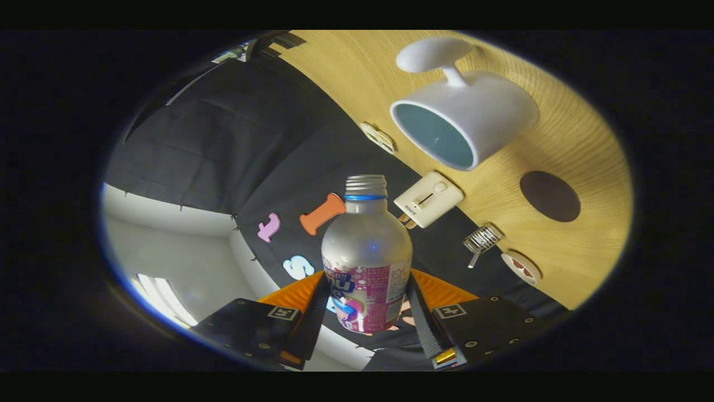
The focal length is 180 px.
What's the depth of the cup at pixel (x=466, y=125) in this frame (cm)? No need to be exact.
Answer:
It's roughly 7 centimetres from the lens.
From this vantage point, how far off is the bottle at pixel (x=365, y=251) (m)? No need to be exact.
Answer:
0.10 metres from the camera.
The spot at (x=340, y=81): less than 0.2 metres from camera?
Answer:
no
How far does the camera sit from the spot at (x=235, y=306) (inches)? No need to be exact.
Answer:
Depth: 3 inches.
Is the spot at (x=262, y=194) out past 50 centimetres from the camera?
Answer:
yes
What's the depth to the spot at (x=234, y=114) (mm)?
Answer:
460 millimetres from the camera.
